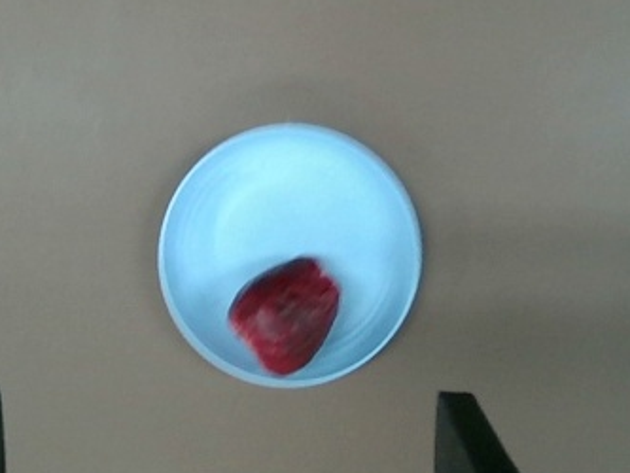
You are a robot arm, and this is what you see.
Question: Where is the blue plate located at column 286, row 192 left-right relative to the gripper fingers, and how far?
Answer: 2.6 cm right

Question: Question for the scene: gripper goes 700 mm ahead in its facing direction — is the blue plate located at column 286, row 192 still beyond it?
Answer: no

